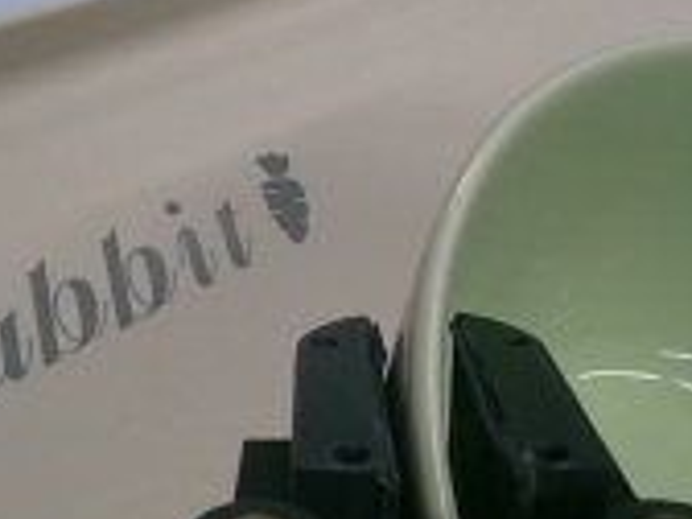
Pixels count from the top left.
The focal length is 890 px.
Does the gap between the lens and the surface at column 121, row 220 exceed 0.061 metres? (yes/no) Yes.
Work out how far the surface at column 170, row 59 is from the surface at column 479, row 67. 0.070 metres.
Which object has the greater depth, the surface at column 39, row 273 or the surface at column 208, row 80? The surface at column 208, row 80.
